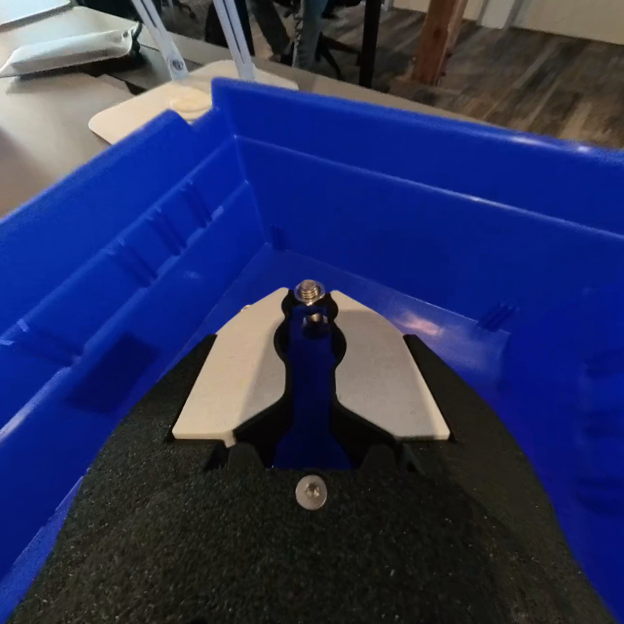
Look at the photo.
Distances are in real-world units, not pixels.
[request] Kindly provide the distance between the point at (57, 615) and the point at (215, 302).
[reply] ~15.9 cm
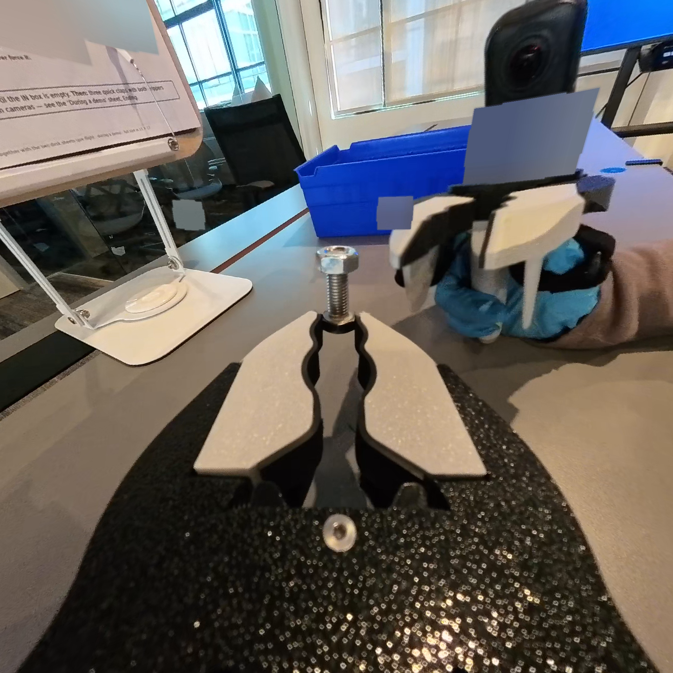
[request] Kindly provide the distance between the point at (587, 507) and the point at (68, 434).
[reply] ~34.2 cm
